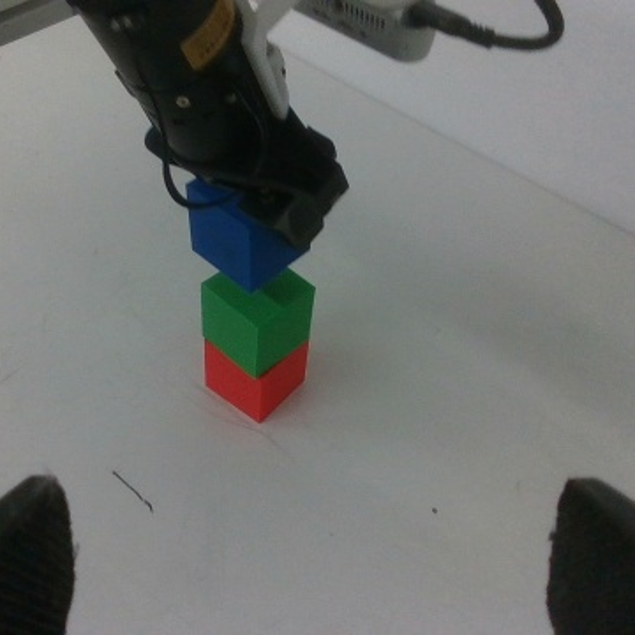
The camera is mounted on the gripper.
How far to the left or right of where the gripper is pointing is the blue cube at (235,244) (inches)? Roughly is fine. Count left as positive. 1
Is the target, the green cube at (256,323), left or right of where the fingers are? left
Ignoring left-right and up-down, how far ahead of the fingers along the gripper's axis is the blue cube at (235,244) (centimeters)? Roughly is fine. 32
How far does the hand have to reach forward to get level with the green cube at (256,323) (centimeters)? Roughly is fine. 34
